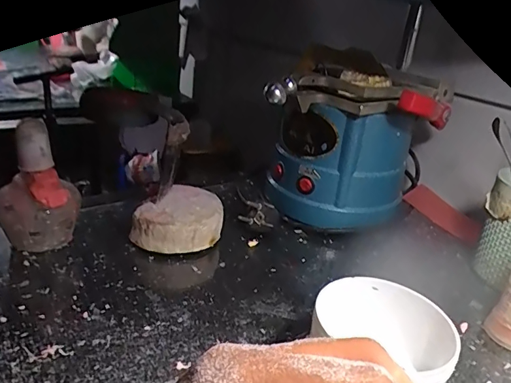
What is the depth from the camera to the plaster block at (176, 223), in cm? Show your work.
Edge pixels: (132, 217), (223, 217)
Actual span across the line of sight ~ 9.7 cm
Apparent span = 223 - 132 = 91 px
Focal length ~ 440 px
Depth = focal length * actual span / apparent span = 440 * 9.7 / 91 = 46.9 cm
